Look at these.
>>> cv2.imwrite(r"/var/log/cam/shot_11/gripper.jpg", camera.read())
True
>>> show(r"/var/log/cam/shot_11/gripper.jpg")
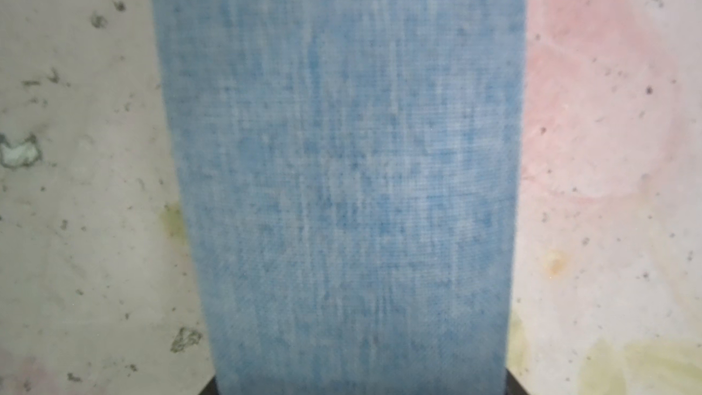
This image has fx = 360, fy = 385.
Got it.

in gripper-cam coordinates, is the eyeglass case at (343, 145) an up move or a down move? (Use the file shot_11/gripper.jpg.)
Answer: up
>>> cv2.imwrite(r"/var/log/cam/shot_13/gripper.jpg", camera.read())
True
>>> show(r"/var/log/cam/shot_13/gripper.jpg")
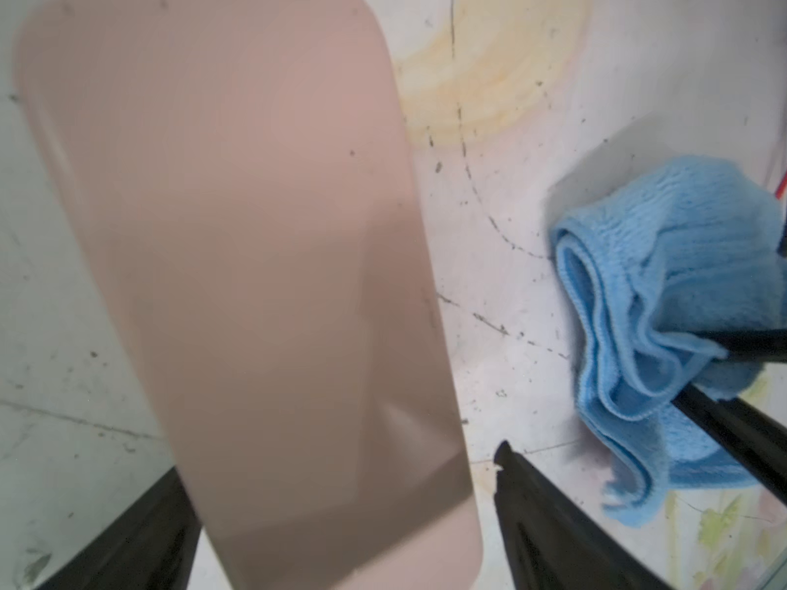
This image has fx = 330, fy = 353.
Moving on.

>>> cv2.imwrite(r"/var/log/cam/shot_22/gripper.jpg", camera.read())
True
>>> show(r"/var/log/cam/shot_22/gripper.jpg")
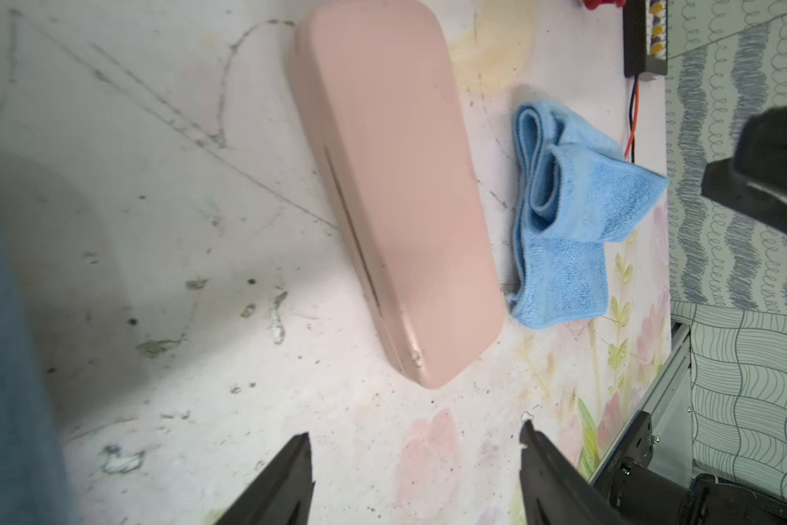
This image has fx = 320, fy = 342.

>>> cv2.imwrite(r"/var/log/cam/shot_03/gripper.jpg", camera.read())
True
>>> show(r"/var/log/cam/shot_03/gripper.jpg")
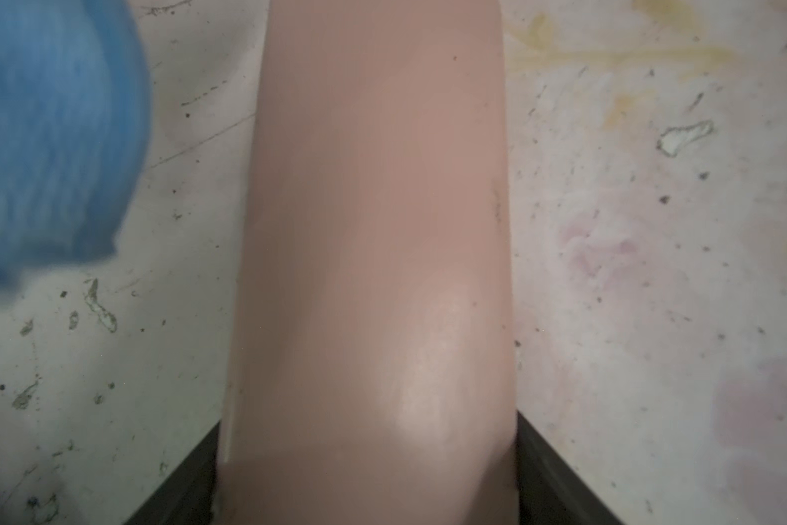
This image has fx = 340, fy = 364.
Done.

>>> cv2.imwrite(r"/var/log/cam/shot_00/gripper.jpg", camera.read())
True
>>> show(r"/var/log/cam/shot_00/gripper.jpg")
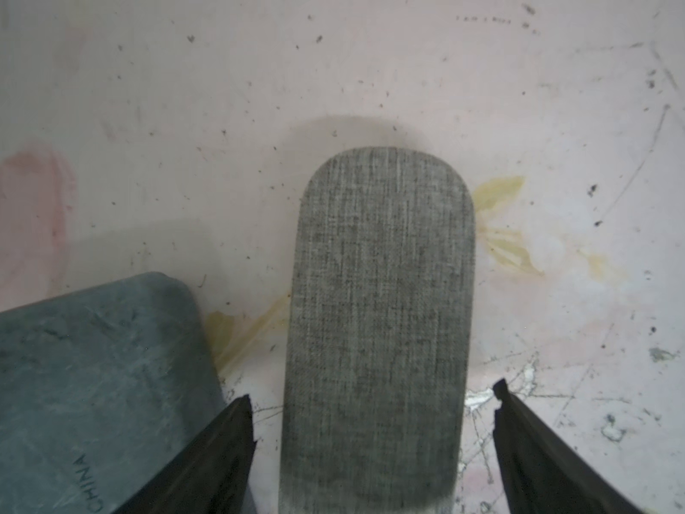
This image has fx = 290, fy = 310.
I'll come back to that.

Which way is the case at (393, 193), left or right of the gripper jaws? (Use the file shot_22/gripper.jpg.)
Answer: left
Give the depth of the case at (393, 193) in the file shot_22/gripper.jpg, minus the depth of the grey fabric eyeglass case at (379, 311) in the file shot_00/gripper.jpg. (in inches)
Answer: 2 inches
